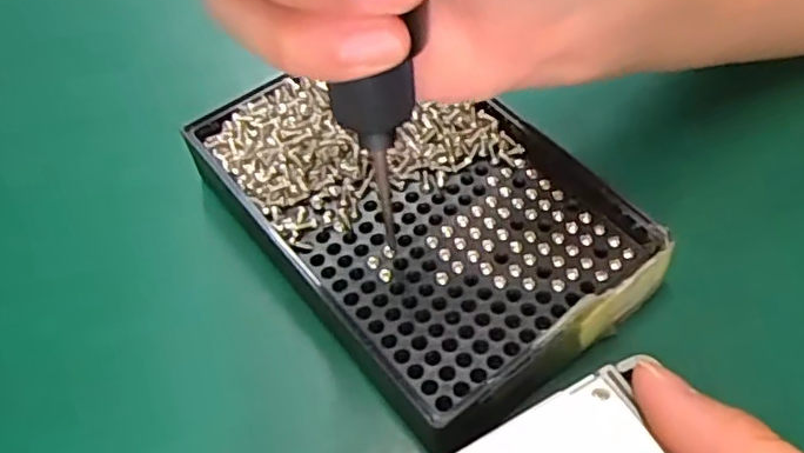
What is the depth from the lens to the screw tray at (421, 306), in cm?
22.3
